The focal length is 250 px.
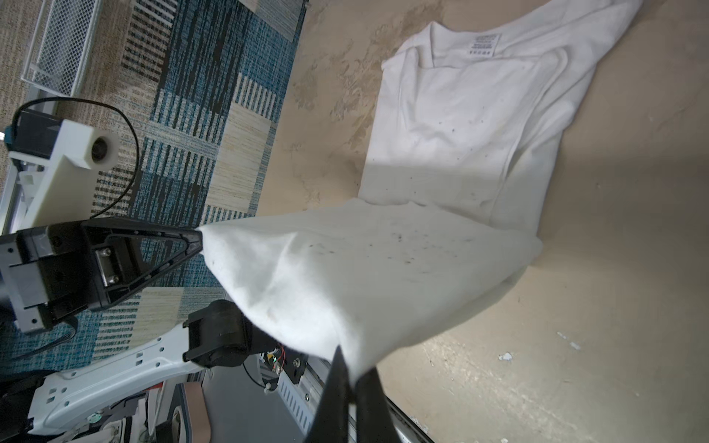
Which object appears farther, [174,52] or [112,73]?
[174,52]

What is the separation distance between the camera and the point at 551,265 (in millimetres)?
208

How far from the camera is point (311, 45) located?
58.1cm

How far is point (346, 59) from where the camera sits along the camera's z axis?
47.0 centimetres

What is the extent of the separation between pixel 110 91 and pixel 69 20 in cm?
10.6

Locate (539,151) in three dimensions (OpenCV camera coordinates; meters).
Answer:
(0.173, -0.058, 0.226)

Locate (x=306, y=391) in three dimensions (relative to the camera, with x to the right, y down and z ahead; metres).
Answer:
(-0.069, 0.254, 0.391)

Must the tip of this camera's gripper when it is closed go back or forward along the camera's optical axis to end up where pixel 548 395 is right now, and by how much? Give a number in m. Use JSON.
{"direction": "forward", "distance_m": 0.101}

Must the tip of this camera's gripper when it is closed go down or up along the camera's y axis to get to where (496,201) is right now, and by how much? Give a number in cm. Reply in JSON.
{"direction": "up", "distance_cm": 6.7}

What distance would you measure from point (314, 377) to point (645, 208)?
417 millimetres

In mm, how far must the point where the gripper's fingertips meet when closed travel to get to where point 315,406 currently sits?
351

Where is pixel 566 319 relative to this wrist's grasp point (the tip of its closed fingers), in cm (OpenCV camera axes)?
(17.1, 2.3, 10.2)

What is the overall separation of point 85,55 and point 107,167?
0.410m

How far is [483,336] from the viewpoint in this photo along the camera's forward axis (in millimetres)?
234

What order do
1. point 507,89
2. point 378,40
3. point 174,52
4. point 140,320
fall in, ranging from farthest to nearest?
point 140,320, point 174,52, point 378,40, point 507,89

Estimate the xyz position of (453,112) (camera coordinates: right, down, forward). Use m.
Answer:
(0.121, -0.118, 0.293)

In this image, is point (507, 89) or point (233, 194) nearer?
point (507, 89)

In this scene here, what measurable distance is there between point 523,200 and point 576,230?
0.045 metres

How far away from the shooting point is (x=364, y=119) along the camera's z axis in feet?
1.329

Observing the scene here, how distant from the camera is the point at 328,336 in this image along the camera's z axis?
0.308ft

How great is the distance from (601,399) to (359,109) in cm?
41.5

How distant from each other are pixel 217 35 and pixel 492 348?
76.0 cm

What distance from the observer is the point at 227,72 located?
23.92 inches

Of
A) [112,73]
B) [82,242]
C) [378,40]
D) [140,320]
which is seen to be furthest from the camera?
[140,320]

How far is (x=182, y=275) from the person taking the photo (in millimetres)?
636

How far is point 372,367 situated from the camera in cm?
7.9

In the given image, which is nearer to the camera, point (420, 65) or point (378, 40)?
point (420, 65)
